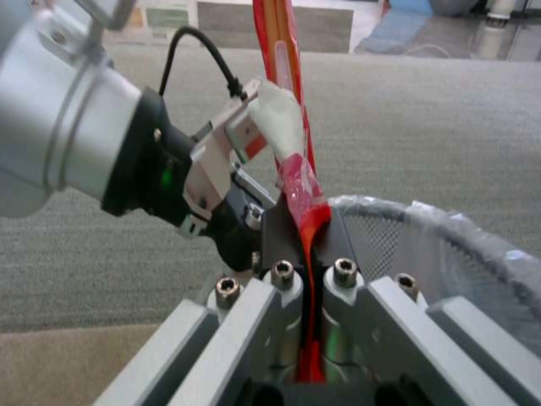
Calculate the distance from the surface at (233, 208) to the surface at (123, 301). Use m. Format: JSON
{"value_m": 0.601}
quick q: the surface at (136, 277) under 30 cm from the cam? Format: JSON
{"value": false}
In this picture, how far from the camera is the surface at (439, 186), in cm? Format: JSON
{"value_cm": 101.6}
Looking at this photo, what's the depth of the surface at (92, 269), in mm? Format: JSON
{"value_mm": 713}
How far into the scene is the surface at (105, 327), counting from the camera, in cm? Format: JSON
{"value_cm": 61.7}
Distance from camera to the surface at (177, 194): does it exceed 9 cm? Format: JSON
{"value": true}
